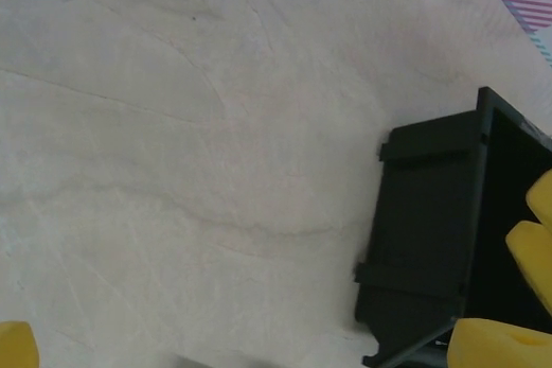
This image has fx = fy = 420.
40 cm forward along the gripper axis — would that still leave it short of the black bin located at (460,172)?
no

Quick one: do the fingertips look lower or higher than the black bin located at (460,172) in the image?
lower

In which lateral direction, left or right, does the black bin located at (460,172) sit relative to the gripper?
right

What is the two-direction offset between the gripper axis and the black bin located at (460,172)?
13.4 cm to the right, 3.1 cm down

